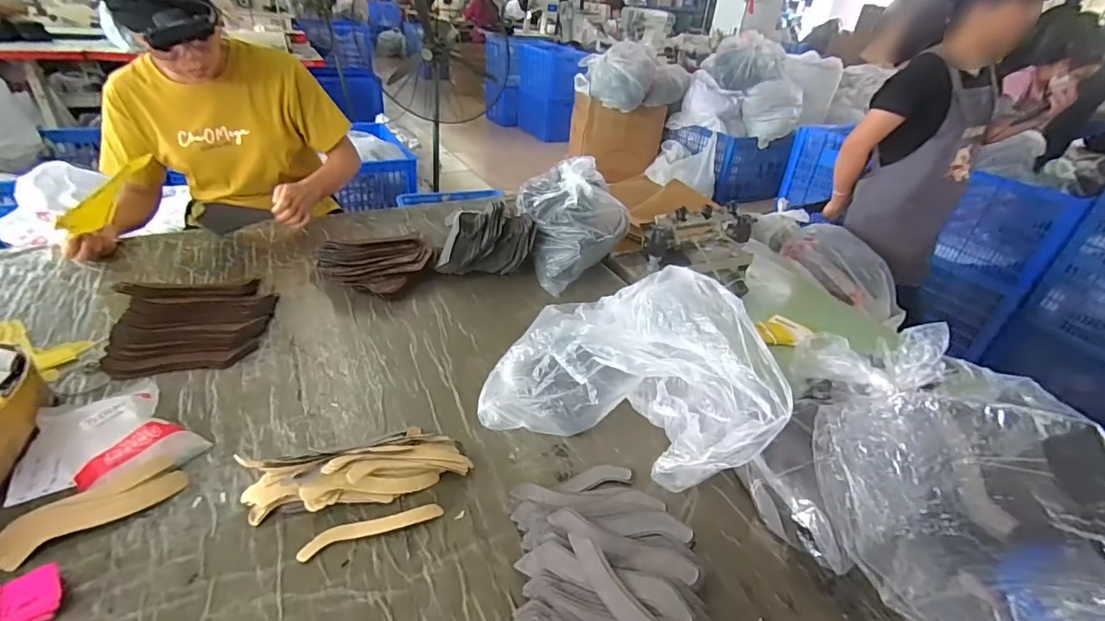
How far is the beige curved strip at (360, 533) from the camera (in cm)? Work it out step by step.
Endpoints: (296, 554), (440, 506)
True size ≈ 16.7 cm
Apparent size = √((440 - 296)² + (554 - 506)²) = 152 px
Focal length ≈ 490 px
Distance from the camera = focal length · true size / apparent size = 490 · 16.7 / 152 = 53.8 cm
